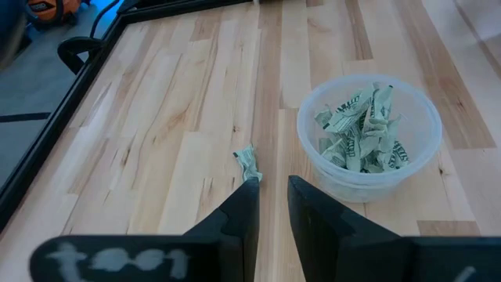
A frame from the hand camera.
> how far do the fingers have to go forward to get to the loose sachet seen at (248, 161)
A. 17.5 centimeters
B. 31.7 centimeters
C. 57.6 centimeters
A. 17.5 centimeters
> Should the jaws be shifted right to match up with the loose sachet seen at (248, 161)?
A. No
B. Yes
A. No
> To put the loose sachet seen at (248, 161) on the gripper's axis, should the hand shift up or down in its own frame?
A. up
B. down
B. down
